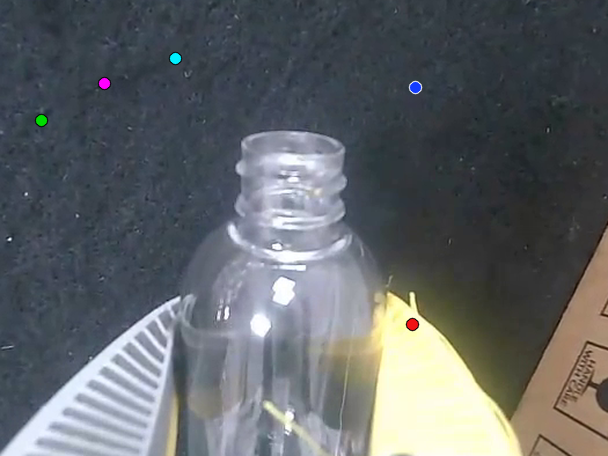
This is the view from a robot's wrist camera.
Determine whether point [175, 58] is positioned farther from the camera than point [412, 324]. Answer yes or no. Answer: Yes
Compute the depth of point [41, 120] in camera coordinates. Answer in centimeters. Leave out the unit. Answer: 15
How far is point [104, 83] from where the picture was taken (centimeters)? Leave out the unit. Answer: 16
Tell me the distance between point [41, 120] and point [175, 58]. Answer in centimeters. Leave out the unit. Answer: 4
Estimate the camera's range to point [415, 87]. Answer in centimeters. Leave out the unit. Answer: 17
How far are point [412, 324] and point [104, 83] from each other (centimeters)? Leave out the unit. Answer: 11
